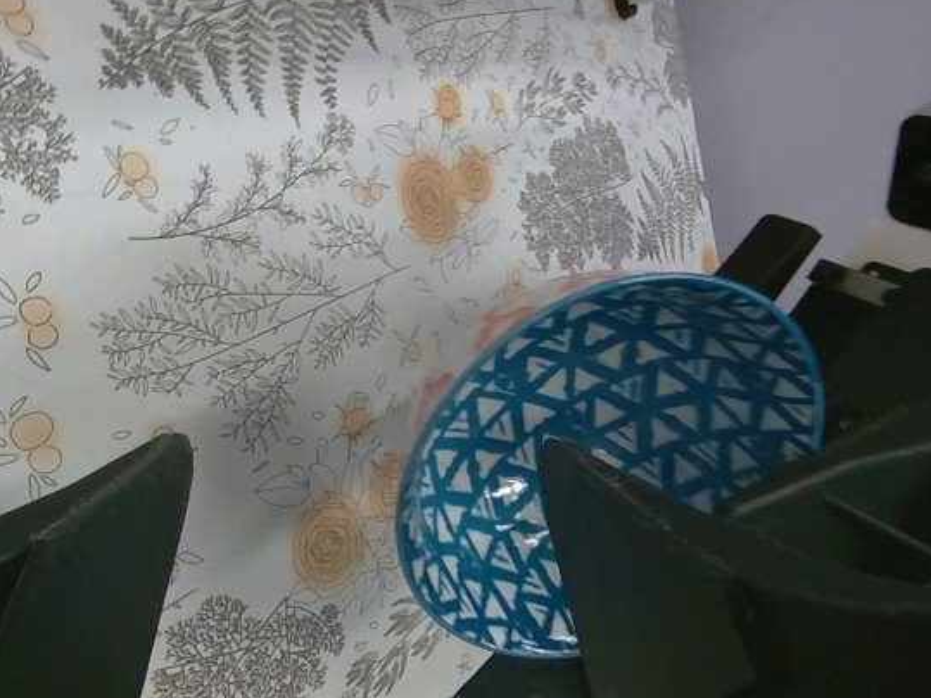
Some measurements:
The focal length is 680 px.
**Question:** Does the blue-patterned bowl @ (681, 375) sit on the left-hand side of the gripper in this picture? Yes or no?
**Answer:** no

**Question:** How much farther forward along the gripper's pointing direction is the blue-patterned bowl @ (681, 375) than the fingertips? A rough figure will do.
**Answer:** Close to 4cm.

